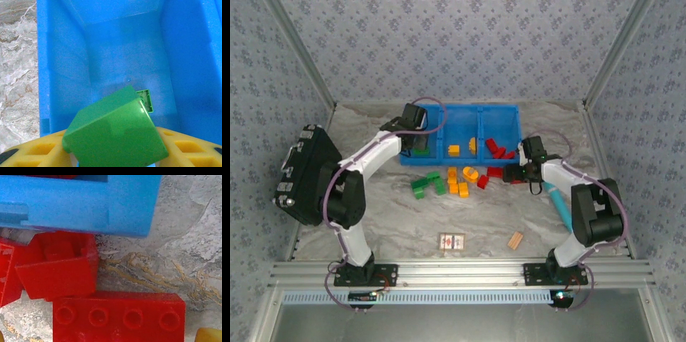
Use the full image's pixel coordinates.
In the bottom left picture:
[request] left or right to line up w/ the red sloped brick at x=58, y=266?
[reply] From what I can see, left.
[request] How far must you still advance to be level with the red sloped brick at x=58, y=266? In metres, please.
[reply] That'd be 0.011m.
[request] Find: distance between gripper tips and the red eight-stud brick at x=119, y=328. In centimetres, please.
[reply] Approximately 1.3cm.
